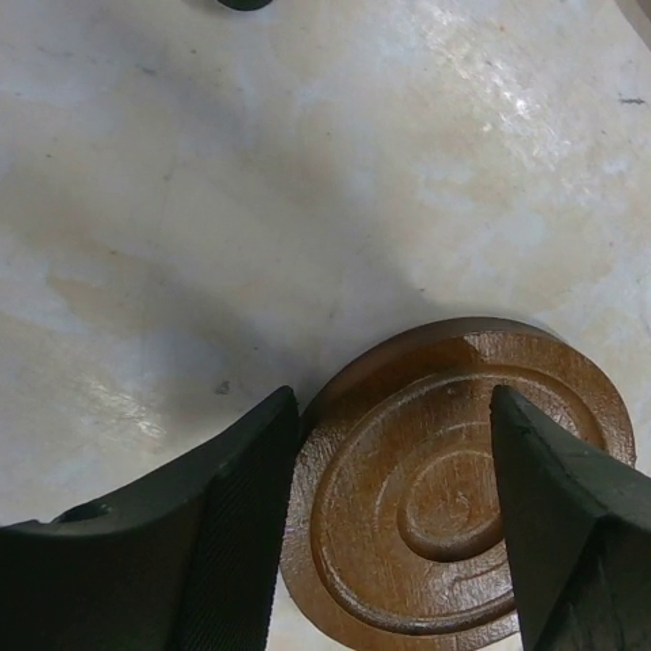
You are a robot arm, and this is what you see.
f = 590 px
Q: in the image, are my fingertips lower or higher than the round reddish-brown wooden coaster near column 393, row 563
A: Higher.
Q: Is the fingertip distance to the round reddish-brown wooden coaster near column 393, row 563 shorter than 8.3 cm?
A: Yes.
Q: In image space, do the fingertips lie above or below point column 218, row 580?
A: Above.
